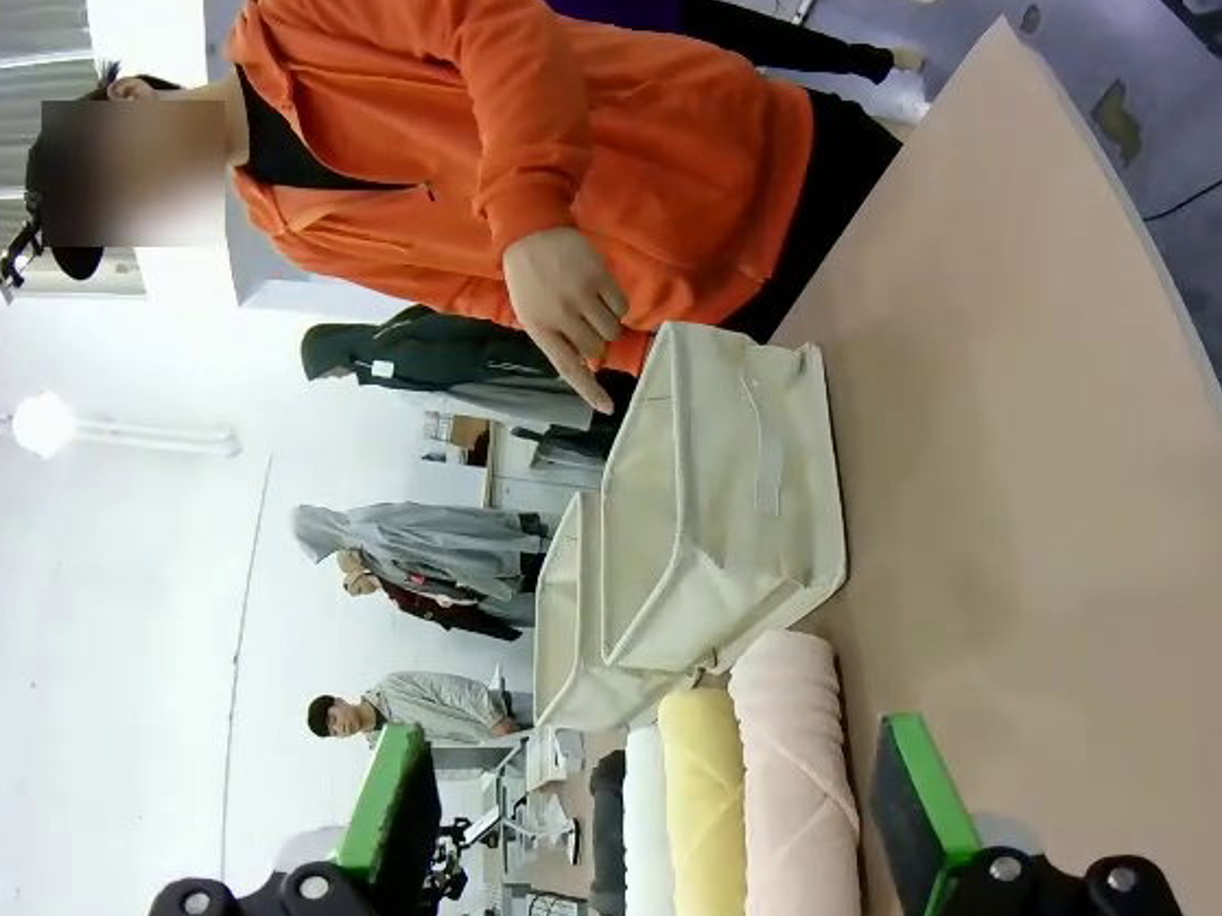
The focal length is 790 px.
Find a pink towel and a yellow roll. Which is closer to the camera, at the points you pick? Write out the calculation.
Pink towel: at (801, 809), depth ≈ 49.1 cm
Yellow roll: at (702, 755), depth ≈ 65.4 cm
Comparison: 49.1 < 65.4
Closer to the camera: pink towel
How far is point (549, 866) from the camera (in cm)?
245.6
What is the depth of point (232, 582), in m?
4.25
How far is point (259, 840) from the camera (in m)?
3.79
